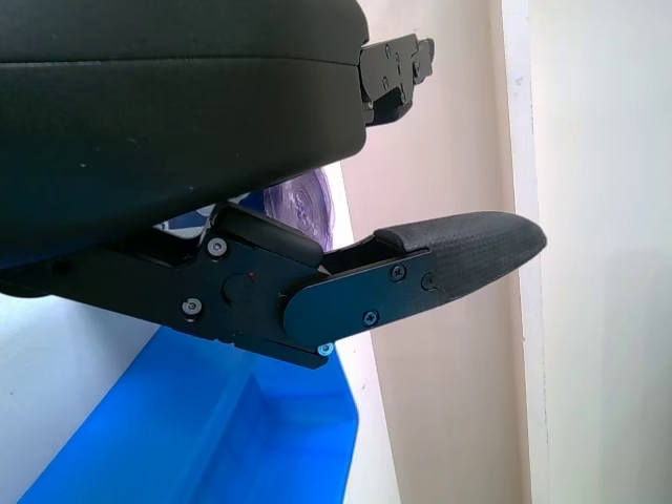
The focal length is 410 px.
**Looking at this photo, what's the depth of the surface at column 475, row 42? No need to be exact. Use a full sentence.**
The distance from the camera to the surface at column 475, row 42 is 0.56 m.

